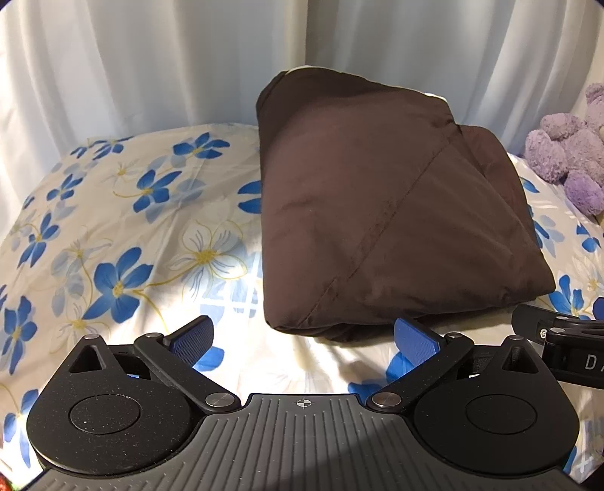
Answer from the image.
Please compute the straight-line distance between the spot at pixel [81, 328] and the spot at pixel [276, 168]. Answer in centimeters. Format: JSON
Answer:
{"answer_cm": 26.9}
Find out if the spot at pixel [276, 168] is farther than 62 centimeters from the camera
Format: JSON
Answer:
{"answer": false}
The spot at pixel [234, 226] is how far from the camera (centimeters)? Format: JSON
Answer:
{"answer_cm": 30.6}
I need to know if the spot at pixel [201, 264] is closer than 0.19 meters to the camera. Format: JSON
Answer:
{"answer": false}
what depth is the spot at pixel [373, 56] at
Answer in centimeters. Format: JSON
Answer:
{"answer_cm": 44.0}
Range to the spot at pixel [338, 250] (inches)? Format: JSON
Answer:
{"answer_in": 7.3}
